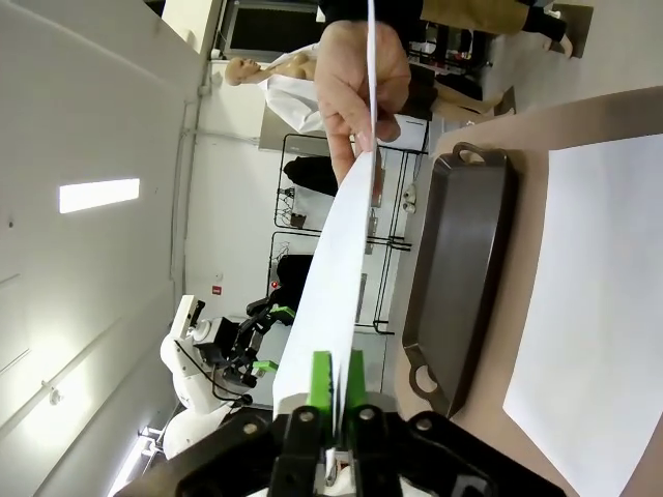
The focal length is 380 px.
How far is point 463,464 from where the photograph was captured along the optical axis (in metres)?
0.081

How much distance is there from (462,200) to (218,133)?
4116 mm

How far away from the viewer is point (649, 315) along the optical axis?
20.1cm

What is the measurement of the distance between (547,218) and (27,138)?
233.5cm

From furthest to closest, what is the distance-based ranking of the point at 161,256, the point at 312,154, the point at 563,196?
the point at 312,154, the point at 161,256, the point at 563,196

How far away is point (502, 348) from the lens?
416mm

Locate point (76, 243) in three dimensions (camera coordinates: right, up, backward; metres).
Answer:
(-1.824, 0.119, -2.198)

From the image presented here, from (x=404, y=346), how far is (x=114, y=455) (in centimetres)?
339.0

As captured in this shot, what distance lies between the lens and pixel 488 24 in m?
1.353

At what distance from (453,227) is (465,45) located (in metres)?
2.443

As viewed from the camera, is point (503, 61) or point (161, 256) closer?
point (503, 61)

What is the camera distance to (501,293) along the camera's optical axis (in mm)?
439

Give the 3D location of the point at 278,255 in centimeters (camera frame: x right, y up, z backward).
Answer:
(-66.6, 6.5, -437.3)

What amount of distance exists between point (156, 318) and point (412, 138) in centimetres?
348.2

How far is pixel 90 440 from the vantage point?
2.341 metres

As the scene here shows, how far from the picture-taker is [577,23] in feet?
4.113

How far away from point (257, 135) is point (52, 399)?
3.421m

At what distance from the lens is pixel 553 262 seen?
33.7 centimetres

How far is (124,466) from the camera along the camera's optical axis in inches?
115.25

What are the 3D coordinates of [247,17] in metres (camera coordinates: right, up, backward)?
(-1.079, 3.000, -3.835)

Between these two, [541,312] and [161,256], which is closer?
[541,312]

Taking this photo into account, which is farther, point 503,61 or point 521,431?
point 503,61

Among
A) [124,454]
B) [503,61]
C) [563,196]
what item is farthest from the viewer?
[124,454]
